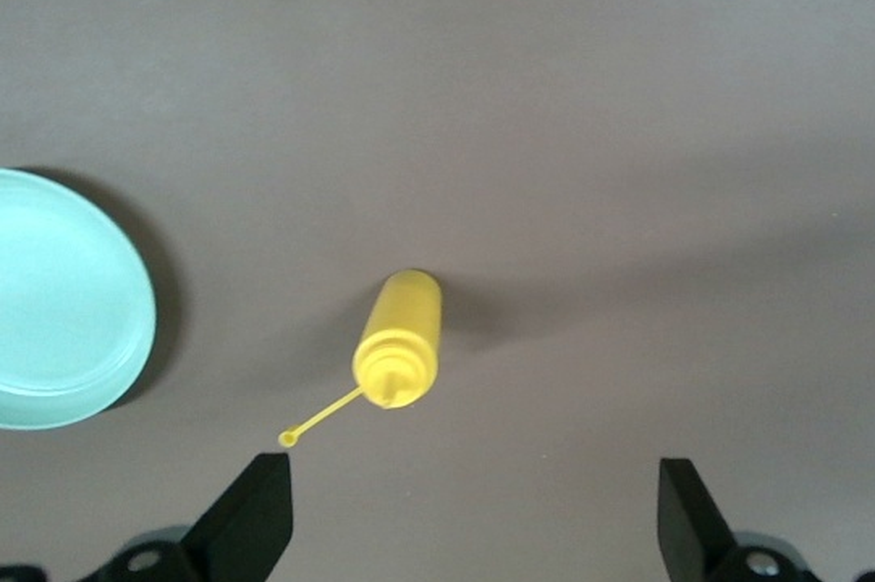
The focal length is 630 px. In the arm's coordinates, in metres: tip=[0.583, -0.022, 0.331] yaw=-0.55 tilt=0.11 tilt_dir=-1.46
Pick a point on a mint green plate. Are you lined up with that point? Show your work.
Mint green plate: at (76, 296)
Spot straight below the gripper: (475, 236)
Gap right in the image ≈ -0.303 m
Gap up in the image ≈ -0.039 m
Image right, in the arm's axes = (cos(yaw), sin(yaw)) = (cos(-0.55), sin(-0.55)) = (0.853, -0.523)
Image up, in the arm's axes = (-sin(yaw), cos(yaw)) = (0.523, 0.853)
Move = gap right * image right + gap up * image up = -0.303 * (0.853, -0.523) + (-0.039) * (0.523, 0.853) = (-0.279, 0.125) m
Target = tip + move = (0.583, -0.022) + (-0.279, 0.125) = (0.304, 0.103) m
Length of the move = sqrt((-0.279)^2 + 0.125^2) = 0.306 m
Lined up (within 0.02 m)? 0.306 >= 0.02, so no
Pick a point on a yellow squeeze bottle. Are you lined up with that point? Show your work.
Yellow squeeze bottle: at (397, 353)
Spot straight below the gripper: (475, 236)
Gap right in the image ≈ -0.045 m
Gap up in the image ≈ -0.039 m
Image right, in the arm's axes = (cos(yaw), sin(yaw)) = (cos(-0.55), sin(-0.55)) = (0.853, -0.523)
Image up, in the arm's axes = (-sin(yaw), cos(yaw)) = (0.523, 0.853)
Move = gap right * image right + gap up * image up = -0.045 * (0.853, -0.523) + (-0.039) * (0.523, 0.853) = (-0.059, -0.010) m
Target = tip + move = (0.583, -0.022) + (-0.059, -0.010) = (0.524, -0.032) m
Length of the move = sqrt((-0.059)^2 + (-0.010)^2) = 0.060 m
Lined up (within 0.02 m)? 0.060 >= 0.02, so no
